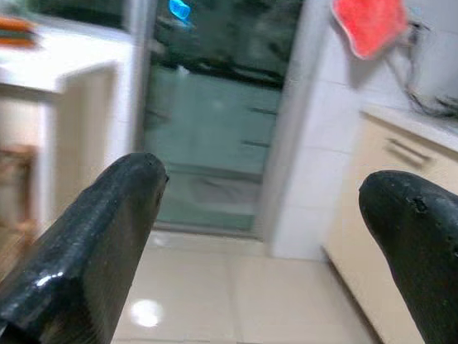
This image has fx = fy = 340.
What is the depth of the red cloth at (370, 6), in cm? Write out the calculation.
Physical size ≈ 23.5 cm
Endpoints: (333, 15), (403, 0)
Size in pixels = sqrt((403 - 333)^2 + (15 - 0)^2) = 72 px
Depth = focal length * physical size / size in pixels = 340 * 23.5 / 72 = 111.0 cm
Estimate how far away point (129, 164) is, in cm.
9.0
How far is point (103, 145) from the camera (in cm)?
113.3
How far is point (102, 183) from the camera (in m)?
0.080
